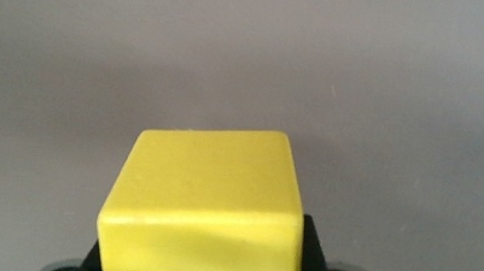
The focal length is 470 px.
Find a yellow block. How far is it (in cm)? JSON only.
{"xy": [202, 213], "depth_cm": 12.0}
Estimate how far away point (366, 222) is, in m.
0.245
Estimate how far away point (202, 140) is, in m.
0.159
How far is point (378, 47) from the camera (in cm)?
22.1
